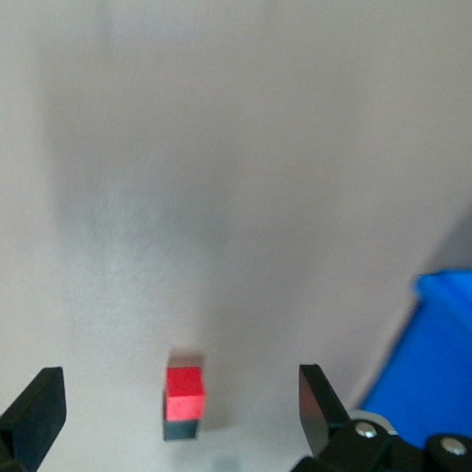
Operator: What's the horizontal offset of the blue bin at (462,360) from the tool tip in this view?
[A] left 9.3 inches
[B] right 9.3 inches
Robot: [B]
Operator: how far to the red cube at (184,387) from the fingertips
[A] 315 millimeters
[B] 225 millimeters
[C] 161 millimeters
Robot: [B]
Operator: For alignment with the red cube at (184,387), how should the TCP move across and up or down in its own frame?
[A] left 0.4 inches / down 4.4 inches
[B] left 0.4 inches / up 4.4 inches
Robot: [A]
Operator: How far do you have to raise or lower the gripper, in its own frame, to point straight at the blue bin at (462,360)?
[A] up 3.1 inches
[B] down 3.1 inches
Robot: [B]
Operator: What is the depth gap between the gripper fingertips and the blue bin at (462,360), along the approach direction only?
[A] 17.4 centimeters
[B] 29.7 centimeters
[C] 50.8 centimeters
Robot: [A]
